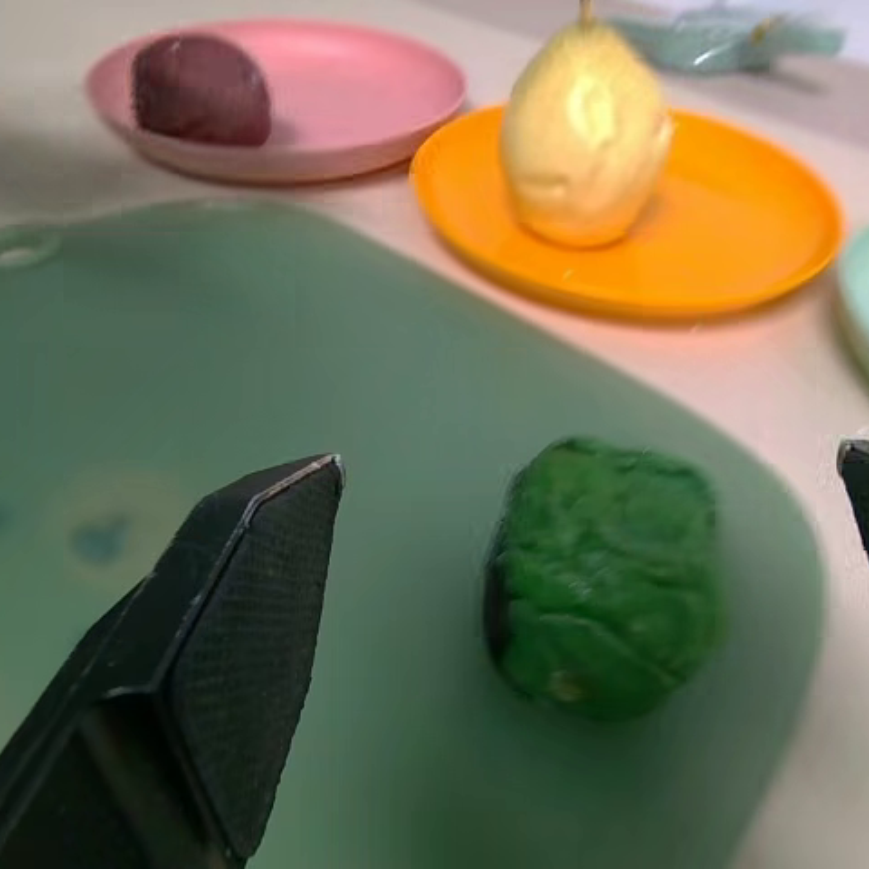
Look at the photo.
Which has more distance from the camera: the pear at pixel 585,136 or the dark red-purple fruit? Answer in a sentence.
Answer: I'd go with the dark red-purple fruit.
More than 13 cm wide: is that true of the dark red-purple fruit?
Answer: No.
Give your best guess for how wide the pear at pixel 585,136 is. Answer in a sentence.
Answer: That'd be about 7.2 cm.
